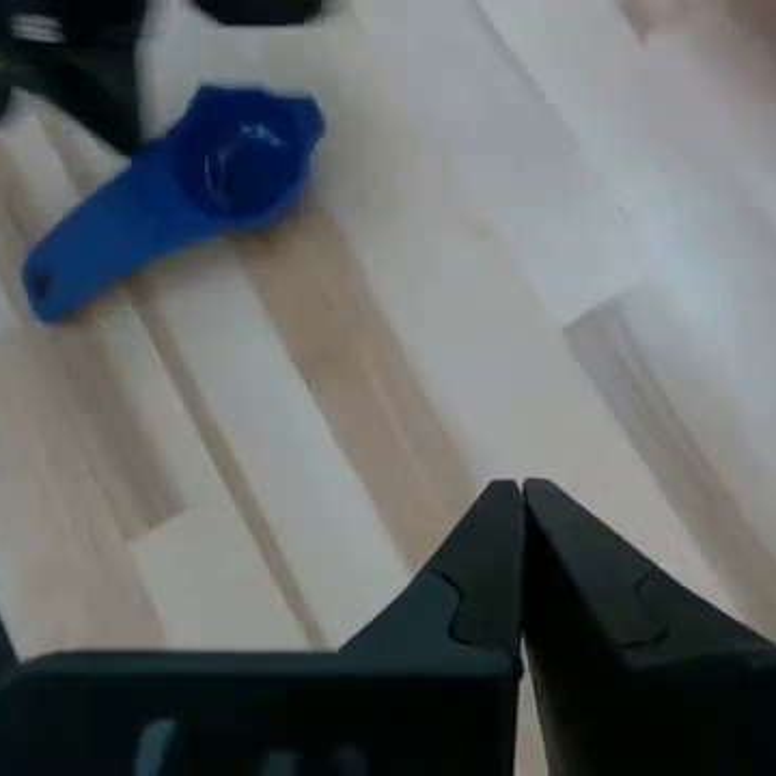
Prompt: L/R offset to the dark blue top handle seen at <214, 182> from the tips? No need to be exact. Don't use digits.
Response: Left: ninety-eight millimetres

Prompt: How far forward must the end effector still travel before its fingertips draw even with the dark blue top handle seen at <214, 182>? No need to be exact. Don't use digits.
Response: One hundred seventy-five millimetres

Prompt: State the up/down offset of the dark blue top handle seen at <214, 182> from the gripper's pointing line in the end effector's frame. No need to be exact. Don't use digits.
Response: Up: thirty-seven millimetres

